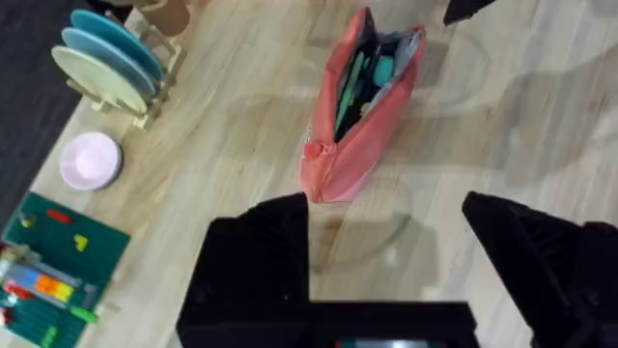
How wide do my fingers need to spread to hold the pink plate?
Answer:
0.084 metres.
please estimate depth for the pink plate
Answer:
0.467 metres.
